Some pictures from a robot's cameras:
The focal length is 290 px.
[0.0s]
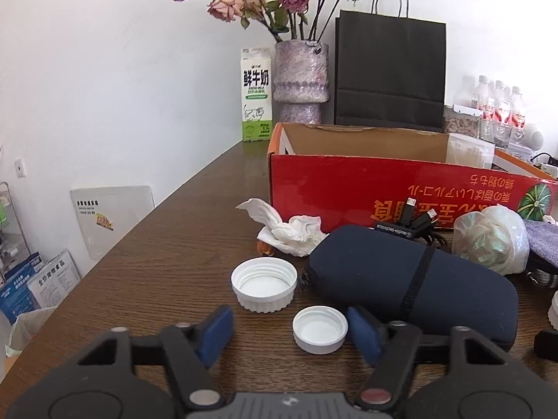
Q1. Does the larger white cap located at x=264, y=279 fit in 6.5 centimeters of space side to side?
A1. yes

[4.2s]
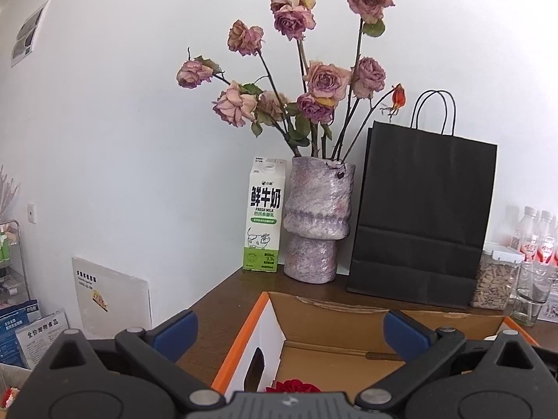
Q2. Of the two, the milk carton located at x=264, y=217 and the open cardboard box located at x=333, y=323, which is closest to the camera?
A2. the open cardboard box

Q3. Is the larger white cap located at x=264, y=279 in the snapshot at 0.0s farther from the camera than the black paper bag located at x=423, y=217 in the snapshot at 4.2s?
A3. no

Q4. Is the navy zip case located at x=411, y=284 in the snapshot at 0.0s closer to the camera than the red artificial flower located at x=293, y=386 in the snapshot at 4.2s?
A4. yes

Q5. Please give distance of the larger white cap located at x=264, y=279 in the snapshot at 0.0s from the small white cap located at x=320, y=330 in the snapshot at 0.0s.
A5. 5.1 centimeters

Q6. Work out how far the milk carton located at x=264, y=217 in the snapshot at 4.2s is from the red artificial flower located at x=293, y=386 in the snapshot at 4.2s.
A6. 39.7 centimeters

